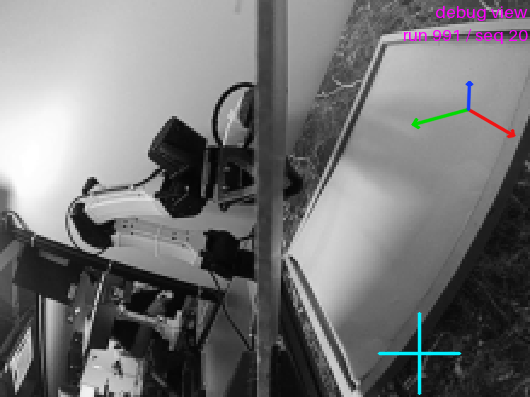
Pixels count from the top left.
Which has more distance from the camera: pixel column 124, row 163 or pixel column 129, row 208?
pixel column 124, row 163

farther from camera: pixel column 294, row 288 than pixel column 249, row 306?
no

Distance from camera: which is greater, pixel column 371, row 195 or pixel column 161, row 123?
pixel column 161, row 123

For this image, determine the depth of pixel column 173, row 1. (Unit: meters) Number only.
0.672

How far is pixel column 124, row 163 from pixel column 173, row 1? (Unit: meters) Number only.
0.430

